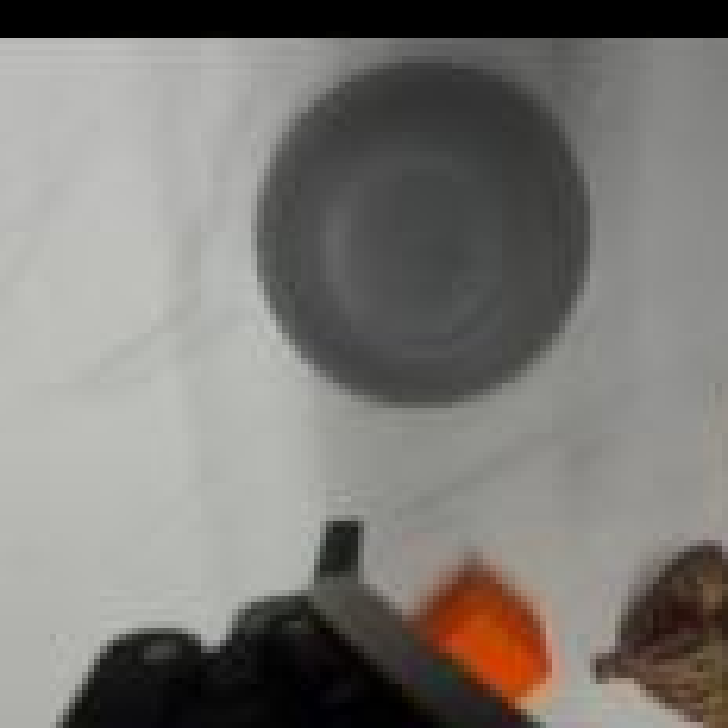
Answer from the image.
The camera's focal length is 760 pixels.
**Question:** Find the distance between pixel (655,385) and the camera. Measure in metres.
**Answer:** 0.415 metres

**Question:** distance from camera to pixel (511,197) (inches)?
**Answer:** 13.9 inches

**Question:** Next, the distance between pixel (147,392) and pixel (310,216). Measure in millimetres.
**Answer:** 151 millimetres

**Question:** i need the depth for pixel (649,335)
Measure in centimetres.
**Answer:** 41.0 centimetres

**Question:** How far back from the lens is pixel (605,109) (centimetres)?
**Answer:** 39.0 centimetres

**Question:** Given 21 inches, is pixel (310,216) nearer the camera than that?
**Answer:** yes

